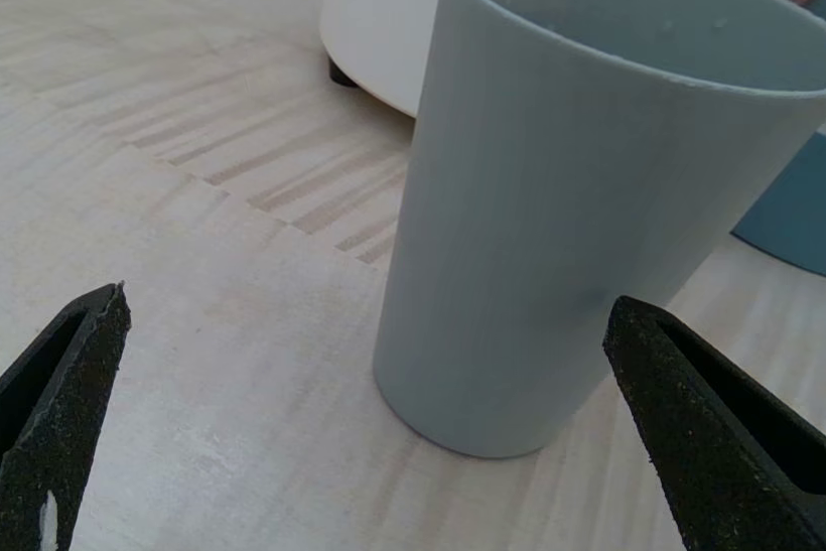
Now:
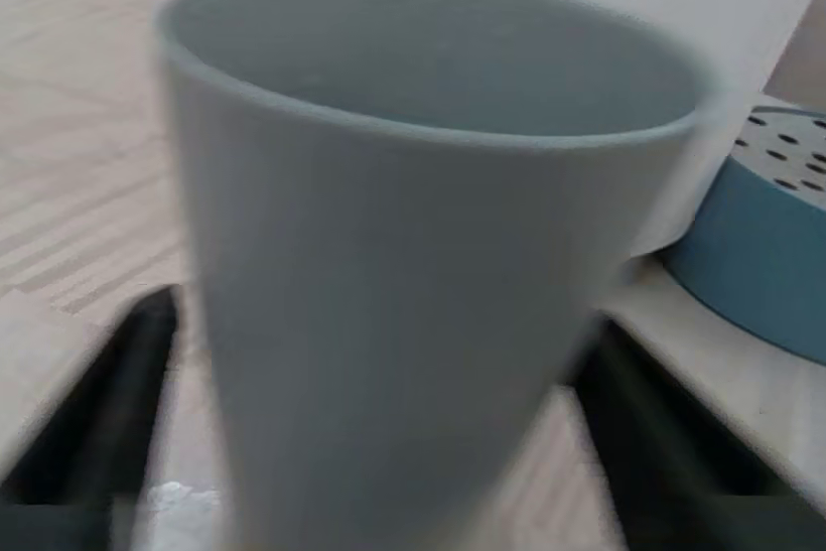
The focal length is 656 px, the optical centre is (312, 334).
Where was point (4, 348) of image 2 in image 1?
[124, 183]
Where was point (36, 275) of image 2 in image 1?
[147, 136]
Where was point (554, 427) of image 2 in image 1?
hidden
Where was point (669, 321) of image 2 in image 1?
hidden
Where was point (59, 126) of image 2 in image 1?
[163, 24]
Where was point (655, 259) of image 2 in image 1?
hidden
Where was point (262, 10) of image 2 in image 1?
out of view
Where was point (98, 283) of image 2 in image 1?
[195, 146]
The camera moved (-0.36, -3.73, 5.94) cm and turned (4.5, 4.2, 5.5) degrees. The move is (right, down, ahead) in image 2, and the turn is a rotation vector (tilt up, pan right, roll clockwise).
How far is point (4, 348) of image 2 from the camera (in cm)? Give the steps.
Same point in image 1: (124, 183)
Lens distortion: small
Without the rotation = (124, 183) rotated by (-4.5, -4.2, -5.5) degrees = (62, 254)
Disparity in y = 254 - 348 = -94 px
Pixels from centre = 254 - 334 = -80 px
Depth = (focal length * move down - pixels from centre * move ahead) / disparity = (656 * (-3.73) - (-80) * 5.94) / (-94) = (-2446.88 - (-475.2)) / (-94) = -1971.68 / (-94) = 21.0 cm
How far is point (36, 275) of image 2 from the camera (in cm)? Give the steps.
Same point in image 1: (147, 136)
Lens distortion: small
Without the rotation = (147, 136) rotated by (-4.5, -4.2, -5.5) degrees = (83, 206)
Disparity in y = 206 - 275 = -69 px
Pixels from centre = 206 - 334 = -128 px
Depth = (focal length * move down - pixels from centre * move ahead) / disparity = (656 * (-3.73) - (-128) * 5.94) / (-69) = (-2446.88 - (-760.32)) / (-69) = -1686.56 / (-69) = 24.4 cm
